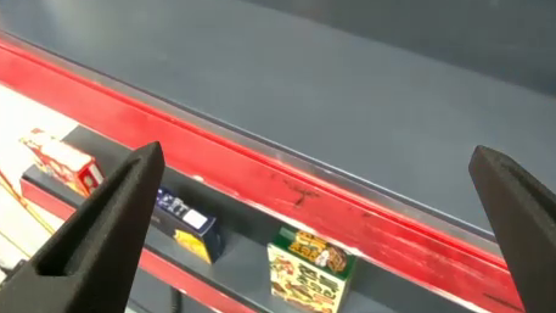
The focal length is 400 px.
Prompt: Where along the depth axis is point column 60, row 280, counting from the camera?
Response: 0.075 meters.

Prompt: Checking: how far is point column 428, row 82 from my camera right now?
Response: 0.307 meters.

Prompt: Camera distance of point column 419, row 77?
Response: 0.311 meters.

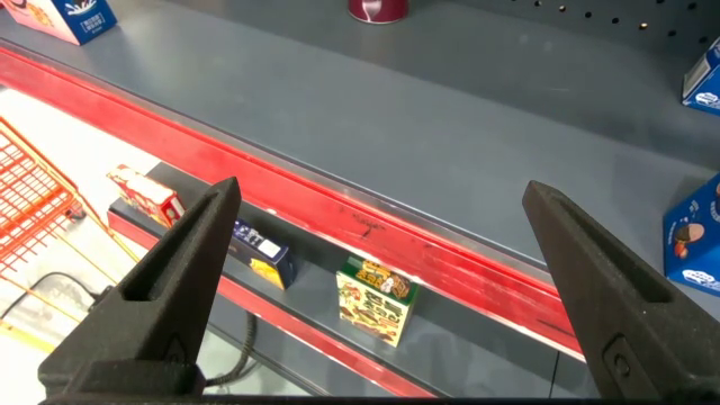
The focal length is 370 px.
Prompt: Where along the depth axis is point column 702, row 155, counting from the camera?
Response: 0.292 meters.

Prompt: Checking: how far is point column 686, row 167 from my camera right now?
Response: 0.285 meters.

Prompt: Camera distance of point column 314, row 255?
Response: 0.665 meters.

